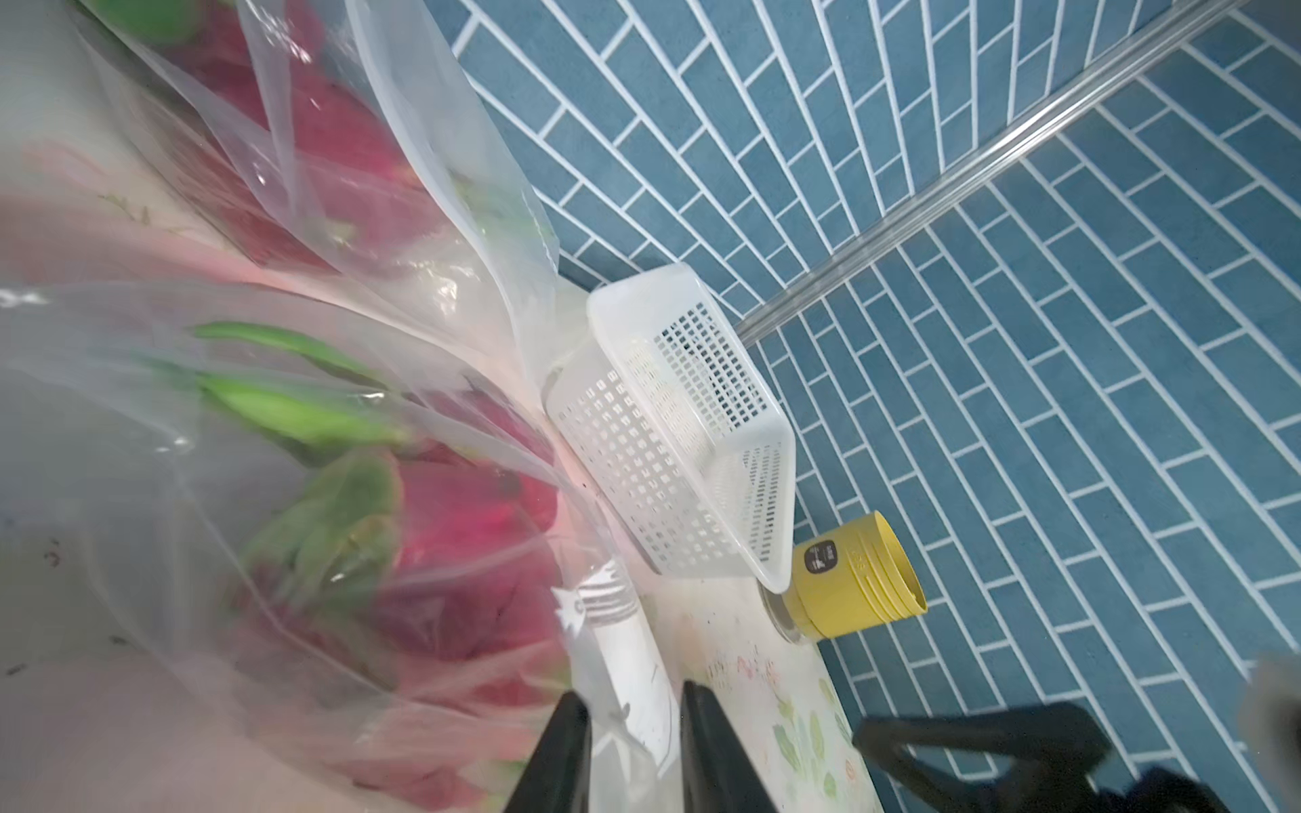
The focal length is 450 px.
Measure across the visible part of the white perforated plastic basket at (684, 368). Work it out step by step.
Physical size ≈ 25.0 cm
Edges: (591, 294), (778, 591)
Size in pixels = sqrt((778 - 591)^2 + (591 - 294)^2) = 351 px
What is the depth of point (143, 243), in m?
0.22
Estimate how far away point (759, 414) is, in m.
0.62
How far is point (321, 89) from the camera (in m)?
0.18
